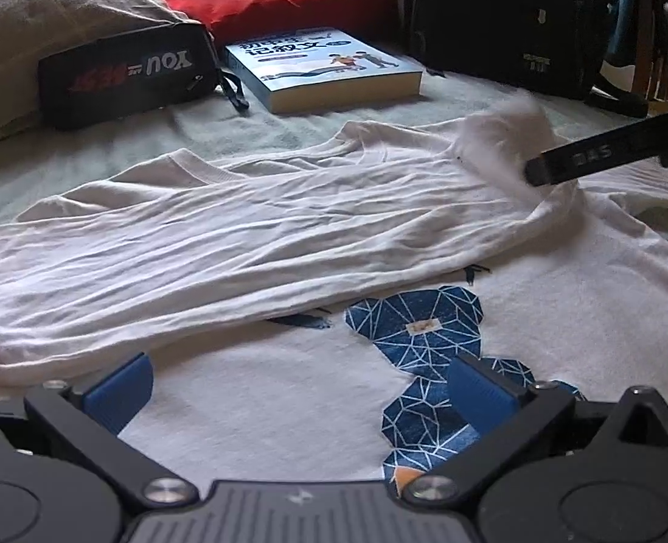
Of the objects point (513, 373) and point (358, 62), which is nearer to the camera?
point (513, 373)

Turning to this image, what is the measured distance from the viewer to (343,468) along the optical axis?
153mm

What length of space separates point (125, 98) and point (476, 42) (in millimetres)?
492

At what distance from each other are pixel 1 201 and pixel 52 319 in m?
0.193

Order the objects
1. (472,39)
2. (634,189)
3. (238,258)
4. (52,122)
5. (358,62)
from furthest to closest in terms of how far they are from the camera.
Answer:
(472,39), (358,62), (52,122), (634,189), (238,258)

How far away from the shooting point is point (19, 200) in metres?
0.299

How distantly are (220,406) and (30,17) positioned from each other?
522 millimetres

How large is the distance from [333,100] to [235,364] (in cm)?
35.0

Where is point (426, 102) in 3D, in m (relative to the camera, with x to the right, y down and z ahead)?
(0.104, -0.184, 0.469)

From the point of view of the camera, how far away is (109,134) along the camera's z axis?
394mm

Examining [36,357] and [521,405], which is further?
[36,357]

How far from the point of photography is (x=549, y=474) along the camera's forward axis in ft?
0.203

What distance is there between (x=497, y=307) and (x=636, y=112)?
1.954ft

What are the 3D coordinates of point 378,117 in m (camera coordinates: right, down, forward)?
(0.045, -0.150, 0.428)

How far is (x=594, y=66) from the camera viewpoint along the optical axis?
58.8 centimetres

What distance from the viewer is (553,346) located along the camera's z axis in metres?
0.202

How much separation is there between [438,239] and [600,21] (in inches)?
23.72

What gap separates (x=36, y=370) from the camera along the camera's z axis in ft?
0.533

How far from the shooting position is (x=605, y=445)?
66 millimetres

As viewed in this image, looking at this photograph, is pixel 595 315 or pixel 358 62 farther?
pixel 358 62

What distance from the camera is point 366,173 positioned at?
320 millimetres

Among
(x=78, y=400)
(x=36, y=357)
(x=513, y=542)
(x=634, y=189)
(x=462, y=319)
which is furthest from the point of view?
(x=634, y=189)

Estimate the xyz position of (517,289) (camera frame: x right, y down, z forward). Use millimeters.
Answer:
(99, 10, 232)
